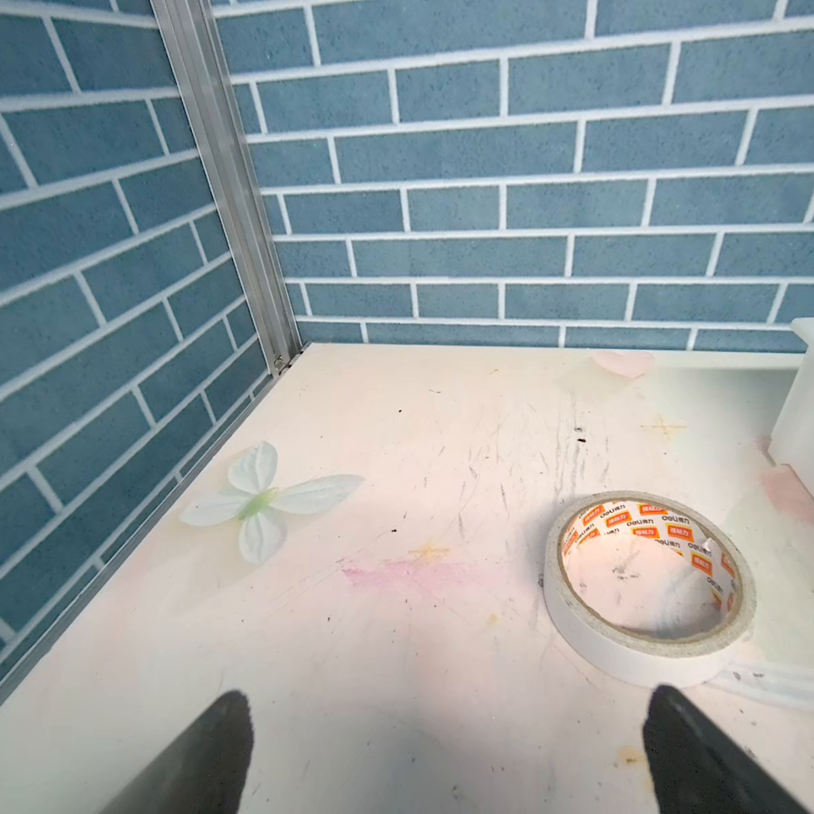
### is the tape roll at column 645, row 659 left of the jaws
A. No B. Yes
A

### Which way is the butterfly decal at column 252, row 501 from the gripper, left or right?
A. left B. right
A

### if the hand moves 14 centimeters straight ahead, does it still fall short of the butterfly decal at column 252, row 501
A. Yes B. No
A

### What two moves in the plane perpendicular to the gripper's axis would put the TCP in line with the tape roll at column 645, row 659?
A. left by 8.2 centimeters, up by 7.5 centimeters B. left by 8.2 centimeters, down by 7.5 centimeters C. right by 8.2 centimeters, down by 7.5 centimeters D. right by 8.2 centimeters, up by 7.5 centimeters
C

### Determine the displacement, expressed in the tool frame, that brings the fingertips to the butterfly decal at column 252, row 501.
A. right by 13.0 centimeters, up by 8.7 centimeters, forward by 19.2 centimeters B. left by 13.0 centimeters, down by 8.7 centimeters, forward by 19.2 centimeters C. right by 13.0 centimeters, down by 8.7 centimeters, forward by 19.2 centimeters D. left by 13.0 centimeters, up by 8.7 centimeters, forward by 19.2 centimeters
B

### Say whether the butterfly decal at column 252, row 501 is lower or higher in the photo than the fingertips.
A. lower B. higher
B

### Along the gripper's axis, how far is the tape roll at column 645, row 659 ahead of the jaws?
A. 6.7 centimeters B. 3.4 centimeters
A

